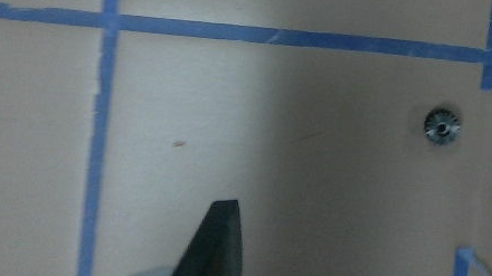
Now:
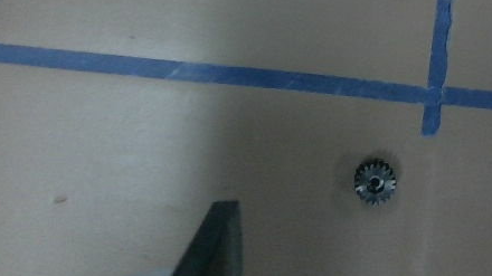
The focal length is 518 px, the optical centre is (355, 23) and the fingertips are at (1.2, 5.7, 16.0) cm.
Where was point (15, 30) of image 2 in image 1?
[141, 4]
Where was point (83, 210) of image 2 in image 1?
[197, 152]
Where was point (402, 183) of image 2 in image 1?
[463, 129]
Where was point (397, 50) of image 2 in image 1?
[460, 18]
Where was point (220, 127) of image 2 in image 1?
[312, 84]
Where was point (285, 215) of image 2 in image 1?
[365, 155]
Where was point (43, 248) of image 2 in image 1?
[164, 185]
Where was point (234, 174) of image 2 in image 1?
[322, 122]
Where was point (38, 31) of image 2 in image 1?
[161, 4]
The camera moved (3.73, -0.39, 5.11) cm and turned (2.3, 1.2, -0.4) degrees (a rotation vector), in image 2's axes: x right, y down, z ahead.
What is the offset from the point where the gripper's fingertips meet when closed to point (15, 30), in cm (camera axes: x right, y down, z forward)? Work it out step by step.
Match in image 1: (141, 4)
Lens distortion: small
With the camera's turn undone = (141, 4) rotated by (-2.3, -1.2, 0.4) degrees = (128, 23)
Shift in x = 128 - 15 = 113 px
Pixels from centre = 128 - 355 = -227 px
Depth = (focal length × move right - pixels from centre × move ahead) / shift = (518 × 3.73 - (-227) × 5.11) / 113 = (1932.14 - (-1159.97)) / 113 = 3092.11 / 113 = 27.4 cm
Right of the camera = (x - centre x) × depth / focal length = (15 - 355) × 27.4 / 518 = -18.0 cm
Down from the camera = (y - centre y) × depth / focal length = (30 - 23) × 27.4 / 518 = 0.4 cm
From the fingertips = (right, down, depth) - fingertips = (-18.0, 0.4, 27.4) - (1.2, 5.7, 16.0) = (-19.2, -5.3, 11.4) cm
Between the fingers? no
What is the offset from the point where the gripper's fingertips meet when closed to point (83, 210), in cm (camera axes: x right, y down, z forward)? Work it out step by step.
Match in image 1: (197, 152)
Lens distortion: small
With the camera's turn undone = (197, 152) rotated by (-2.3, -1.2, 0.4) degrees = (182, 174)
Shift in x = 182 - 83 = 99 px
Pixels from centre = 182 - 355 = -173 px
Depth = (focal length × move right - pixels from centre × move ahead) / shift = (518 × 3.73 - (-173) × 5.11) / 99 = (1932.14 - (-884.03)) / 99 = 2816.17 / 99 = 28.4 cm
Right of the camera = (x - centre x) × depth / focal length = (83 - 355) × 28.4 / 518 = -14.9 cm
Down from the camera = (y - centre y) × depth / focal length = (210 - 23) × 28.4 / 518 = 10.3 cm
From the fingertips = (right, down, depth) - fingertips = (-14.9, 10.3, 28.4) - (1.2, 5.7, 16.0) = (-16.1, 4.6, 12.4) cm
Between the fingers? no
